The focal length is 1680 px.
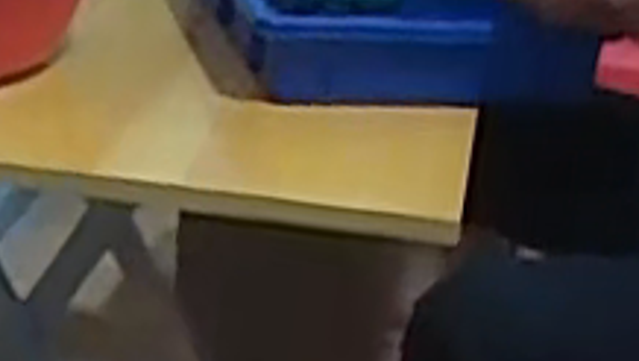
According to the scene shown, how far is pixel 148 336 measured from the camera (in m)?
1.92

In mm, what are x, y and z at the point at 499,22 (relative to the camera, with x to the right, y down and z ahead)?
(127, -112, 1194)

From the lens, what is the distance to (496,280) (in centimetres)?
101.7

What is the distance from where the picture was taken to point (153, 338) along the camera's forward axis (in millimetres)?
1906

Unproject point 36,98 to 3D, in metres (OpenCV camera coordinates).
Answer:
(-0.181, -0.053, 1.067)

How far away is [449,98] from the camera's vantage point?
1230 millimetres

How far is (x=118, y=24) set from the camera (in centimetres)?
125.0

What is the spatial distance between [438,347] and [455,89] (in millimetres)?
266

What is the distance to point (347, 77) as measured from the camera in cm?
117.0

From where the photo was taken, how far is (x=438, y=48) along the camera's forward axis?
1.20m

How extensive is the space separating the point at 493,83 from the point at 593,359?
23.9 cm

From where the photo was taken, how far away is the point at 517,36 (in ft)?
3.96

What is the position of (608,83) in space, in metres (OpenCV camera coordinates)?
(0.238, -0.080, 1.397)

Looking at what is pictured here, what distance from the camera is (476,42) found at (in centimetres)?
120.3
